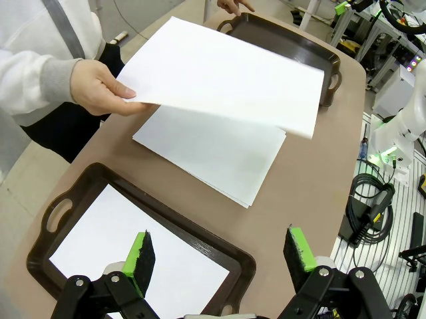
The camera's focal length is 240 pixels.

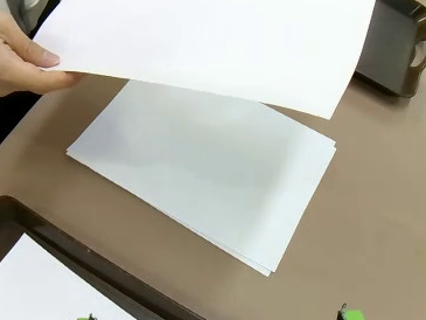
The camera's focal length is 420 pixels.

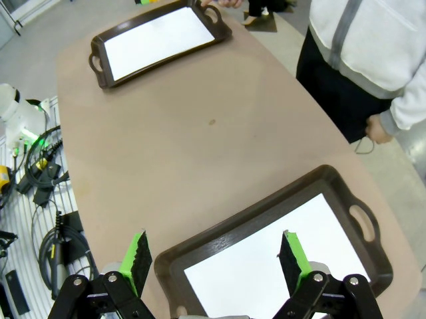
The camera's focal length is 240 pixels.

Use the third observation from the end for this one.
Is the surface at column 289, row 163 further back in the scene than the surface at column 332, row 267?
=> yep
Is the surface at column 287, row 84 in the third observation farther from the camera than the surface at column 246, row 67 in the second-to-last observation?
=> yep
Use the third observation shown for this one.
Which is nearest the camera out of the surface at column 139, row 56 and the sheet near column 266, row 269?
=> the sheet near column 266, row 269
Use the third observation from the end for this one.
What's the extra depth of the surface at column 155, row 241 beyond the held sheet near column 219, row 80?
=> 60 mm
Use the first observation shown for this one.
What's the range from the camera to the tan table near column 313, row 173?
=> 531 mm
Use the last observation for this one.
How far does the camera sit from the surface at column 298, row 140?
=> 487 mm
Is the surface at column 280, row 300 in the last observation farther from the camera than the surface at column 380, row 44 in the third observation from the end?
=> nope
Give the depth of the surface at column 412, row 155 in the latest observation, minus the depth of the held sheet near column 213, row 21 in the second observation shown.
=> 975 mm
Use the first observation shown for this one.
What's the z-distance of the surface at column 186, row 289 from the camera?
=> 397 mm
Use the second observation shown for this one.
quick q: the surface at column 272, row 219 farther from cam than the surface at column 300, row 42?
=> yep
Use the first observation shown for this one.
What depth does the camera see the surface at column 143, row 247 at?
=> 136 mm
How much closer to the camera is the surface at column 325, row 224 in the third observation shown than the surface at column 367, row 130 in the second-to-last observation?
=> 182 mm
